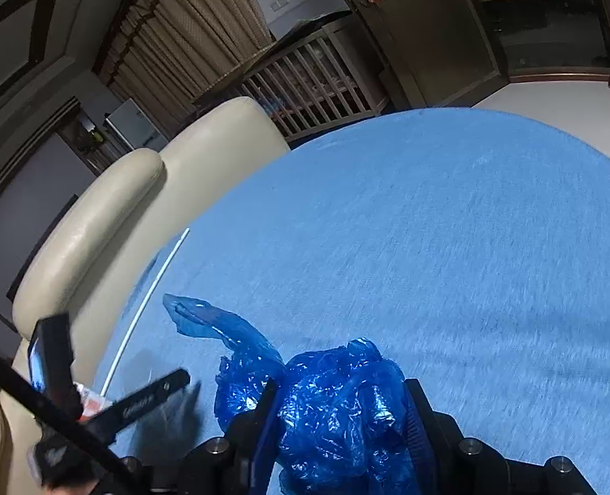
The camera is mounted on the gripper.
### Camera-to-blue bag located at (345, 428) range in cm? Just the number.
8.8

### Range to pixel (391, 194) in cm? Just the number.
34.1

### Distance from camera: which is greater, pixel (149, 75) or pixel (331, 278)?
pixel (149, 75)

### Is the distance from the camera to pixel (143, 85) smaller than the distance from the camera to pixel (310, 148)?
Nope.

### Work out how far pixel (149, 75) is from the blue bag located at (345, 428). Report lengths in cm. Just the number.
437.0

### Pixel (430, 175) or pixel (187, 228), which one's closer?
pixel (430, 175)

